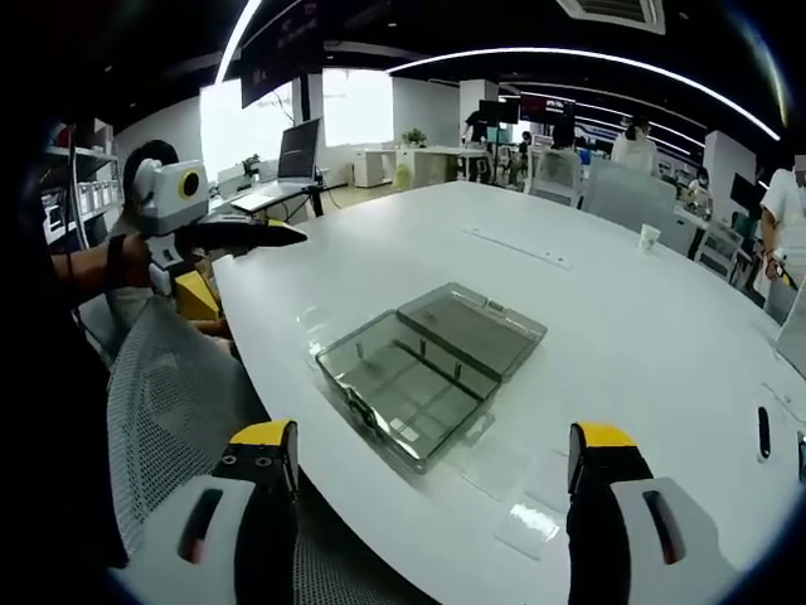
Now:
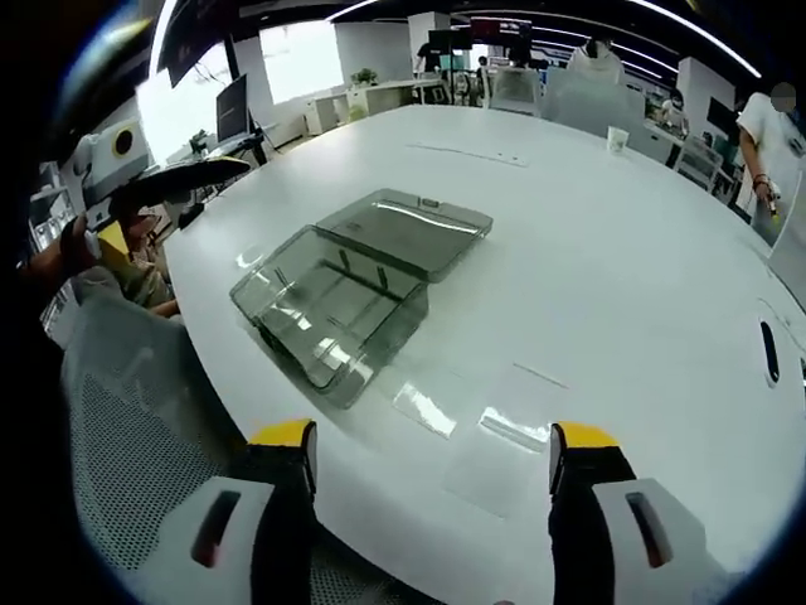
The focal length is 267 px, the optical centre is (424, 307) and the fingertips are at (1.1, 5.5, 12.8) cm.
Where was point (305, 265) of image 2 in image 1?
[381, 342]
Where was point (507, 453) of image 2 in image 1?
[544, 515]
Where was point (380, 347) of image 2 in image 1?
[461, 431]
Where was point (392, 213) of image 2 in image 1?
[461, 309]
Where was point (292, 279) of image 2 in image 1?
[368, 352]
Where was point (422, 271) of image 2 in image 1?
[497, 374]
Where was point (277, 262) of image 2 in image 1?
[360, 337]
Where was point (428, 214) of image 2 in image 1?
[494, 316]
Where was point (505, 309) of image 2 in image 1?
[552, 406]
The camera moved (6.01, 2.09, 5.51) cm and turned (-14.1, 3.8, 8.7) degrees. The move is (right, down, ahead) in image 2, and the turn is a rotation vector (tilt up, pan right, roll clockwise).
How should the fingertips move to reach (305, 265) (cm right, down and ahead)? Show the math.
Match in image 1: (381, 342)
Lens distortion: too large to triangulate
Depth by eye ≈ 28.0 cm
Right of the camera ≈ -13.6 cm
Down from the camera ≈ -4.8 cm
From the fingertips = (right, down, depth) − fingertips = (-13.6, -4.8, 28.0) − (1.1, 5.5, 12.8) = (-14.7, -10.3, 15.2) cm
Between the fingers? no
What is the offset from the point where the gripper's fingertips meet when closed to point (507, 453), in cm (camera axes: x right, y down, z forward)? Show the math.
Match in image 1: (544, 515)
Lens distortion: too large to triangulate
Depth by eye ≈ 15.6 cm
Right of the camera ≈ 5.7 cm
Down from the camera ≈ 10.0 cm
From the fingertips = (right, down, depth) − fingertips = (5.7, 10.0, 15.6) − (1.1, 5.5, 12.8) = (4.6, 4.5, 2.8) cm
Between the fingers? no
